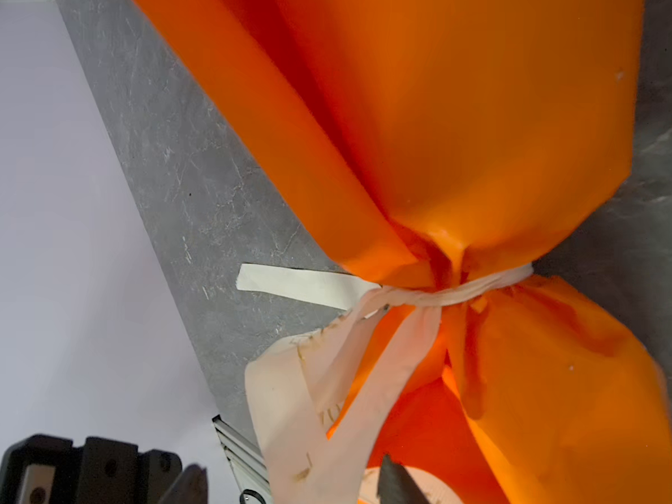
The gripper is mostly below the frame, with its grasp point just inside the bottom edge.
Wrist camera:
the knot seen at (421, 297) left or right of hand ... Right
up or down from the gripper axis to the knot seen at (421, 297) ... Up
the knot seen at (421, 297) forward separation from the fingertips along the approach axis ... 4.8 centimetres
